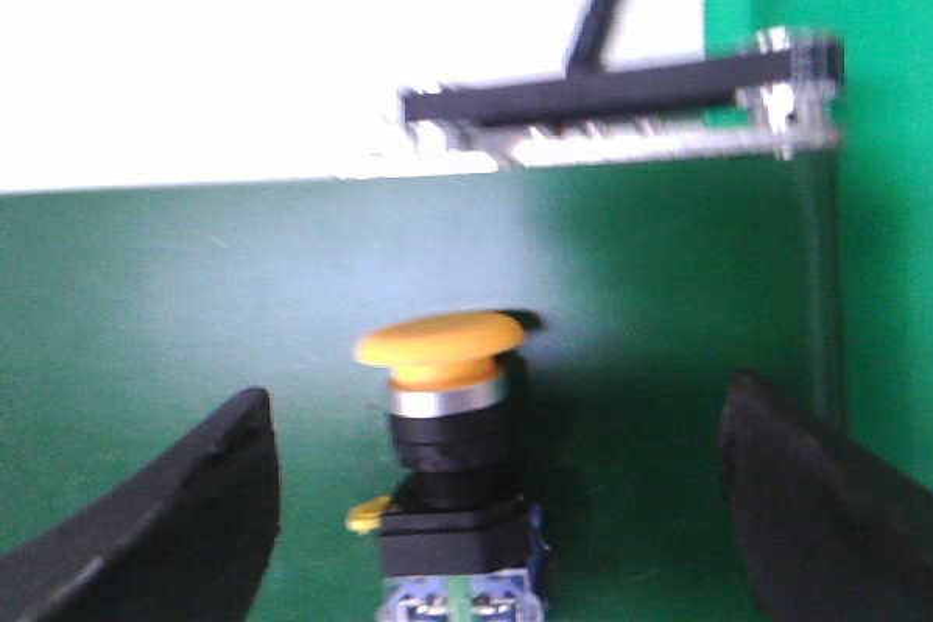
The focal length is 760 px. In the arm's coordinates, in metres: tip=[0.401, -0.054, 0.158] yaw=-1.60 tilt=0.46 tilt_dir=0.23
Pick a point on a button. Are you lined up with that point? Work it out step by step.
Button: at (452, 474)
Where the gripper would land: (547, 382)
Error right in the image ≈ -0.020 m
Error up in the image ≈ -0.018 m
Image right, in the arm's axes = (cos(yaw), sin(yaw)) = (cos(-1.60), sin(-1.60)) = (-0.029, -1.000)
Image up, in the arm's axes = (-sin(yaw), cos(yaw)) = (1.000, -0.029)
Move = error right × image right + error up × image up = -0.020 × (-0.029, -1.000) + (-0.018) × (1.000, -0.029) = (-0.017, 0.021) m
New position = tip + move = (0.401, -0.054) + (-0.017, 0.021) = (0.384, -0.033) m
Length of the move = √((-0.017)² + 0.021²) = 0.027 m
Lined up (within 0.02 m)? 0.027 ≥ 0.02, so no
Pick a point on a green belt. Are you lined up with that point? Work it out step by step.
Green belt: at (187, 295)
Where the gripper would land: (547, 382)
Error right in the image ≈ -0.093 m
Error up in the image ≈ 0.023 m
Image right, in the arm's axes = (cos(yaw), sin(yaw)) = (cos(-1.60), sin(-1.60)) = (-0.029, -1.000)
Image up, in the arm's axes = (-sin(yaw), cos(yaw)) = (1.000, -0.029)
Move = error right × image right + error up × image up = -0.093 × (-0.029, -1.000) + 0.023 × (1.000, -0.029) = (0.026, 0.092) m
New position = tip + move = (0.401, -0.054) + (0.026, 0.092) = (0.427, 0.038) m
Length of the move = √(0.026² + 0.092²) = 0.096 m
Lined up (within 0.02 m)? 0.096 ≥ 0.02, so no
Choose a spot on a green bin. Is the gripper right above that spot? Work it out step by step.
Green bin: at (904, 61)
Where the gripper would land: (547, 382)
Error right in the image ≈ 0.108 m
Error up in the image ≈ 0.090 m
Image right, in the arm's axes = (cos(yaw), sin(yaw)) = (cos(-1.60), sin(-1.60)) = (-0.029, -1.000)
Image up, in the arm's axes = (-sin(yaw), cos(yaw)) = (1.000, -0.029)
Move = error right × image right + error up × image up = 0.108 × (-0.029, -1.000) + 0.090 × (1.000, -0.029) = (0.087, -0.111) m
New position = tip + move = (0.401, -0.054) + (0.087, -0.111) = (0.488, -0.165) m
Length of the move = √(0.087² + (-0.111)²) = 0.141 m
Lined up (within 0.02 m)? 0.141 ≥ 0.02, so no
